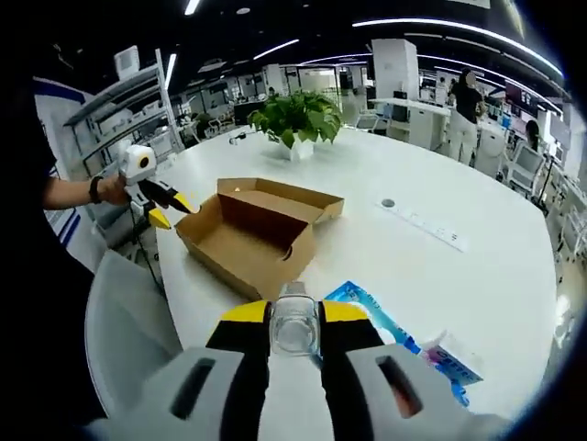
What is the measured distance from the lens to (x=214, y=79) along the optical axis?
449.0 centimetres

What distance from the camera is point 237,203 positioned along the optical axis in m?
0.463

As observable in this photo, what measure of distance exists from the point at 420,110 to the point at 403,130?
1388mm

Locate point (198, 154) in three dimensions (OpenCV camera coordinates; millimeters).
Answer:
(-685, -445, 1213)

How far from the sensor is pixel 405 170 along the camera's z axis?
0.621 metres

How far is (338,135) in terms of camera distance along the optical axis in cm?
101.8

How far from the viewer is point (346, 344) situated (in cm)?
6.4

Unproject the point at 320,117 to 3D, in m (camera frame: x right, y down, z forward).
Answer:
(0.094, -0.357, 0.623)

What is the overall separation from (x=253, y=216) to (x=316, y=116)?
0.429 metres

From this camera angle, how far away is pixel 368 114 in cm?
273.5

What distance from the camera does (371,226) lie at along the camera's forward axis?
0.435m

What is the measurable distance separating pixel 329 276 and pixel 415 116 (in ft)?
9.941

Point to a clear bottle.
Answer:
(294,322)

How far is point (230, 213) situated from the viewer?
0.498 metres

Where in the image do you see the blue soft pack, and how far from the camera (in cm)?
[379,318], 23.5 cm

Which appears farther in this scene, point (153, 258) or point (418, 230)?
point (153, 258)

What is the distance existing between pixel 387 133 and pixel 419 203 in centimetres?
358.7

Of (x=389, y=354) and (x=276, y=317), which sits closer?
(x=389, y=354)

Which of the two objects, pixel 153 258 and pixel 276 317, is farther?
pixel 153 258
